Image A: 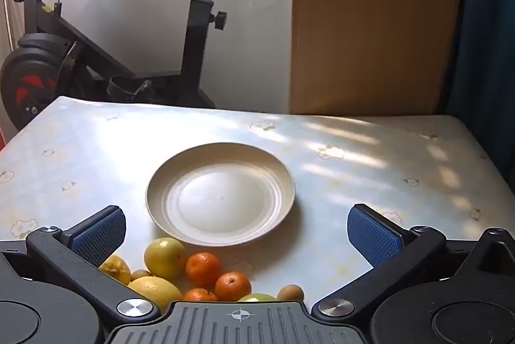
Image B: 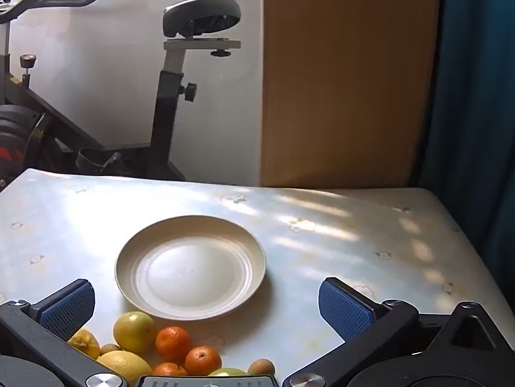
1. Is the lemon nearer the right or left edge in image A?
left
